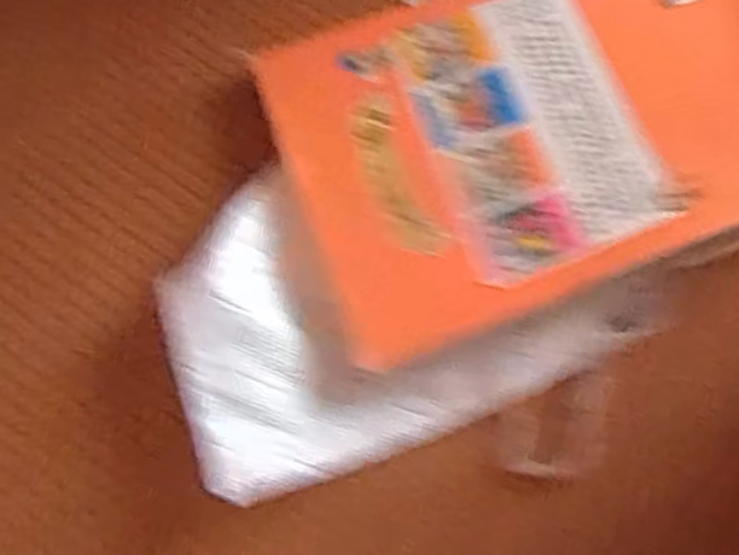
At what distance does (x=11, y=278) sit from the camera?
1.172ft

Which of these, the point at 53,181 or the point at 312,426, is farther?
the point at 53,181

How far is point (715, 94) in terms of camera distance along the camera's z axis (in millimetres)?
348

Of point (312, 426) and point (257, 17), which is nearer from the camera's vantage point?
point (312, 426)

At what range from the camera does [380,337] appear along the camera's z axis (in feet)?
1.086

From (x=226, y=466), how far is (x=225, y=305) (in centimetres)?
5.9

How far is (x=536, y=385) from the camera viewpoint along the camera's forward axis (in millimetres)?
331

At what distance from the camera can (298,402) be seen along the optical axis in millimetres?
324

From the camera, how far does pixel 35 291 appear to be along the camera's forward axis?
1.169 feet

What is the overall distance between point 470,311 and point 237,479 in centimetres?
10.3

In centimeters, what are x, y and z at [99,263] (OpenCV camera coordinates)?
(-10.8, -0.6, 36.1)

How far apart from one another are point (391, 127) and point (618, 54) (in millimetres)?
102

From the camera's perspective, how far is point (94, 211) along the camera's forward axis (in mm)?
367

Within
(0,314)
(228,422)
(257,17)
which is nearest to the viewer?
(228,422)

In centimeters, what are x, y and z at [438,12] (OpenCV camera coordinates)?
(3.0, -11.6, 37.1)

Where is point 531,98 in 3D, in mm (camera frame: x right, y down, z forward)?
(68, -75, 353)

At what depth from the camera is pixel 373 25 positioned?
0.373m

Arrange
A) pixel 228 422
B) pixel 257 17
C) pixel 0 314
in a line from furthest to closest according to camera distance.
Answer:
1. pixel 257 17
2. pixel 0 314
3. pixel 228 422

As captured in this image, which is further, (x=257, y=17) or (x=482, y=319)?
(x=257, y=17)

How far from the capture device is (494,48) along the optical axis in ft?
1.181

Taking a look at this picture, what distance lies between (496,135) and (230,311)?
12.6 centimetres

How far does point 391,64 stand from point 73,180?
0.142 meters

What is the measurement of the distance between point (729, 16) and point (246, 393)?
0.253 meters
